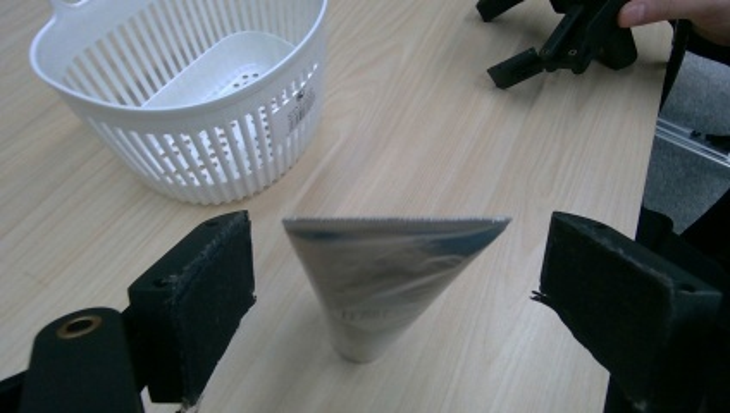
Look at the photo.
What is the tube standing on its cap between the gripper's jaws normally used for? Holding and dispensing cream or a similar product
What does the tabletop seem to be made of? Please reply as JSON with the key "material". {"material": "wood or wood-effect laminate"}
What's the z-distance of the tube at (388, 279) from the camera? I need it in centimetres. Around 12cm.
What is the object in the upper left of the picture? A white slatted basket
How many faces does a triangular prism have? Five faces
